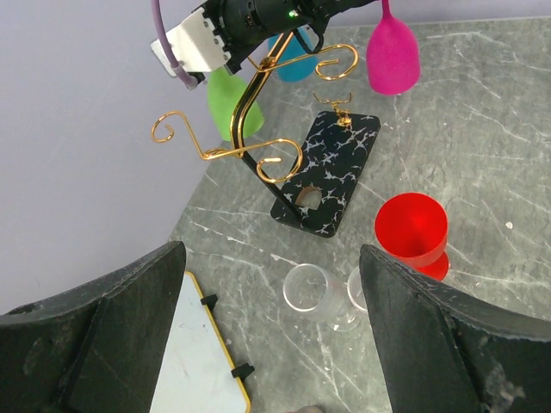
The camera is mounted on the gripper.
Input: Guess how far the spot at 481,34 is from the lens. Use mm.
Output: Maybe 665 millimetres.
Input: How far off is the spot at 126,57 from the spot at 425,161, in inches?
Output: About 22.6 inches.
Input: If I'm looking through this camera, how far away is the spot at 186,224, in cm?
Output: 78.4 centimetres.
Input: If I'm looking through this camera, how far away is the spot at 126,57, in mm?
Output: Roughly 611 millimetres from the viewpoint.
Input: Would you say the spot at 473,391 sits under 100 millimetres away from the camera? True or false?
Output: true
